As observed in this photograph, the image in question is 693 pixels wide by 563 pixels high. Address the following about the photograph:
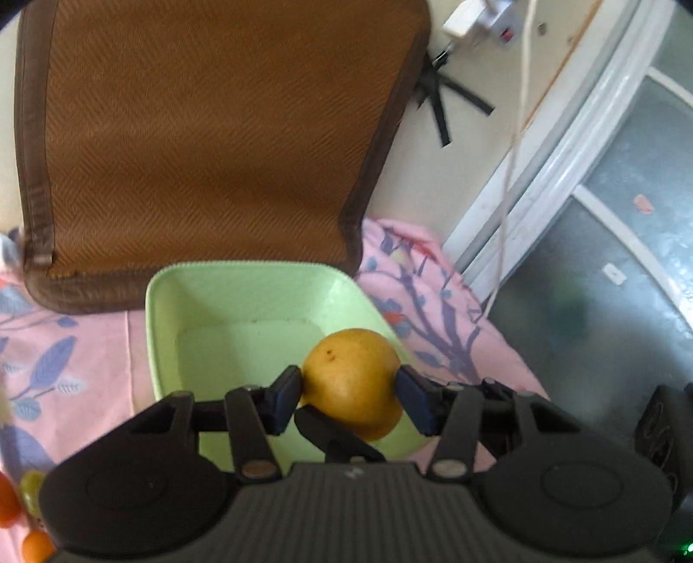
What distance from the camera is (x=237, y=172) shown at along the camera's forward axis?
0.887 feet

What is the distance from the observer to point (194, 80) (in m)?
0.189

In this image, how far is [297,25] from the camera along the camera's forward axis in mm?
190

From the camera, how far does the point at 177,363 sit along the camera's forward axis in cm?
20.1

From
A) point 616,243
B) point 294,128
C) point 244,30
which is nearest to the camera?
point 244,30

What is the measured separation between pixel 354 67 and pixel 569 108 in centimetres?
39.4

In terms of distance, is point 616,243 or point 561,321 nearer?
point 616,243

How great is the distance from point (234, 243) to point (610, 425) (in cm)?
63.1

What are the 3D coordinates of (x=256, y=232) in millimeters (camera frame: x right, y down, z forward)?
(-102, -68, 324)

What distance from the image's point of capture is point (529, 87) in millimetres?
374

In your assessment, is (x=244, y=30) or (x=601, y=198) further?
(x=601, y=198)

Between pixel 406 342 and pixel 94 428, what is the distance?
293 millimetres

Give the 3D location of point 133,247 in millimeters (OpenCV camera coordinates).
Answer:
(-205, -47, 246)

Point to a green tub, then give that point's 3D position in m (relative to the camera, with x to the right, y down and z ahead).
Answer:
(243, 303), at (-0.089, 0.005, 0.250)

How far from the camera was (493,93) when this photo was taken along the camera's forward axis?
1.185ft

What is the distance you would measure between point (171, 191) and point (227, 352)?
0.156 meters

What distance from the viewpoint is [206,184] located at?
0.262m

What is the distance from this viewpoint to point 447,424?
78 mm
